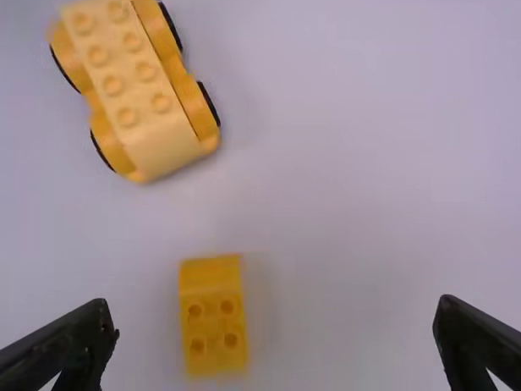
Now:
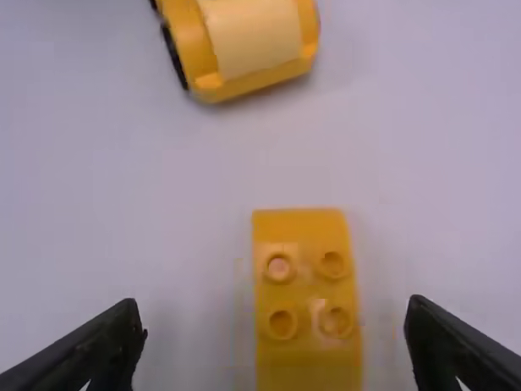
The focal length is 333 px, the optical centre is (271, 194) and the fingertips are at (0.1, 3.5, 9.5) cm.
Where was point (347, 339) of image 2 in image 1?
[240, 355]
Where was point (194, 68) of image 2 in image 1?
[119, 167]
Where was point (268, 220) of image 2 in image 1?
[189, 271]
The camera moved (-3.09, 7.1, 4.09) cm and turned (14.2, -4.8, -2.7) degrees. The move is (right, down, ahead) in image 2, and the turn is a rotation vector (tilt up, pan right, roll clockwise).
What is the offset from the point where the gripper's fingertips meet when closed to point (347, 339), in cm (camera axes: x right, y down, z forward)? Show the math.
Same point in image 1: (240, 355)
Lens distortion: small
Without the rotation = (240, 355) rotated by (-14.2, 4.8, 2.7) degrees = (254, 471)
Disparity in y = 471 - 339 = 132 px
Pixels from centre = 471 - 194 = 277 px
Depth = (focal length × move down - pixels from centre × move ahead) / disparity = (333 × 7.1 - 277 × 4.09) / 132 = (2364.3 - 1132.93) / 132 = 1231.37 / 132 = 9.3 cm
Right of the camera = (x - centre x) × depth / focal length = (347 - 271) × 9.3 / 333 = 2.1 cm
Down from the camera = (y - centre y) × depth / focal length = (339 - 194) × 9.3 / 333 = 4.0 cm
Offset = (right, down, depth) - fingertips = (2.1, 4.0, 9.3) - (0.1, 3.5, 9.5) = (2.0, 0.5, -0.2) cm
If I closed now, would that point be between the fingertips? maybe
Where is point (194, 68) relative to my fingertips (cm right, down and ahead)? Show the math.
Same point in image 1: (119, 167)
Lens distortion: small
Without the rotation = (119, 167) rotated by (-14.2, 4.8, 2.7) degrees = (150, 243)
Disparity in y = 243 - 68 = 175 px
Pixels from centre = 243 - 194 = 49 px
Depth = (focal length × move down - pixels from centre × move ahead) / disparity = (333 × 7.1 - 49 × 4.09) / 175 = (2364.3 - 200.41) / 175 = 2163.89 / 175 = 12.4 cm
Right of the camera = (x - centre x) × depth / focal length = (194 - 271) × 12.4 / 333 = -2.9 cm
Down from the camera = (y - centre y) × depth / focal length = (68 - 194) × 12.4 / 333 = -4.7 cm
Offset = (right, down, depth) - fingertips = (-2.9, -4.7, 12.4) - (0.1, 3.5, 9.5) = (-3.0, -8.2, 2.9) cm
If I closed now, would that point be between the fingertips? no
